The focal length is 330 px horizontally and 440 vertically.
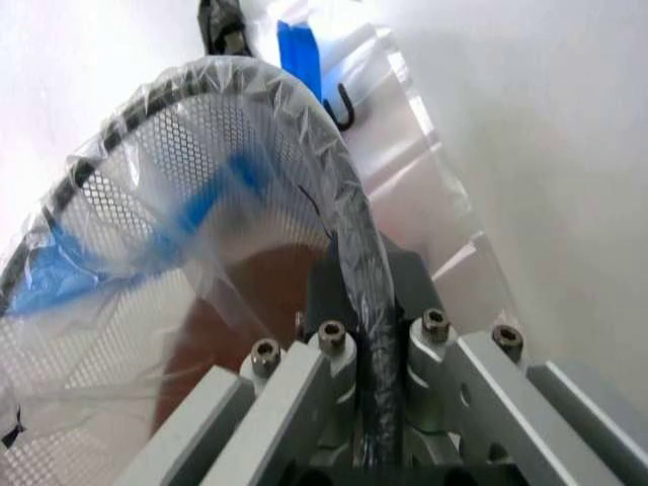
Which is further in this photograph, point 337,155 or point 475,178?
point 475,178

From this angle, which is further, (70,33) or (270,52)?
(70,33)

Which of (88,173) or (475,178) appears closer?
(88,173)

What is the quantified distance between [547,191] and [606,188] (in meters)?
0.055

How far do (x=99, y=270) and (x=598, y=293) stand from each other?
17.87 inches

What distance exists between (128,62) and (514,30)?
450mm

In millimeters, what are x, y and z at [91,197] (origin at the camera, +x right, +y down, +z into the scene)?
(-118, -19, 169)

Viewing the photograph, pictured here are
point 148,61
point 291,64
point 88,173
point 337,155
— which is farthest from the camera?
point 148,61

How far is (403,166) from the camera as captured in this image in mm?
315

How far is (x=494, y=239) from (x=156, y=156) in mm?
337

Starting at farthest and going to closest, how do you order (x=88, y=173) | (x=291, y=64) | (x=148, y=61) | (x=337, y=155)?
(x=148, y=61) > (x=291, y=64) > (x=88, y=173) > (x=337, y=155)

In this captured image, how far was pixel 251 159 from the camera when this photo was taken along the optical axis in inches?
6.04

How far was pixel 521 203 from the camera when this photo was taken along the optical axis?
351mm

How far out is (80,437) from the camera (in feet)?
0.591

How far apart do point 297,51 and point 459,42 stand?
0.171 meters

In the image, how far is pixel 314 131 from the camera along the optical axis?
0.113 metres

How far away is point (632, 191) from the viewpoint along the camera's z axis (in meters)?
0.330

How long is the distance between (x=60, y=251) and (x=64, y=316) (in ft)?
0.090

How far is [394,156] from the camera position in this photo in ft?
1.036

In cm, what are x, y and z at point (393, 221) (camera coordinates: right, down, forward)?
(7.1, -1.8, 32.6)

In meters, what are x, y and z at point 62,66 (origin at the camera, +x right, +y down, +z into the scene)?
(-0.347, -0.181, 0.438)

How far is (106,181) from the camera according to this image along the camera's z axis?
16.8 centimetres

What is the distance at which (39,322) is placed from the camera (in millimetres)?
173
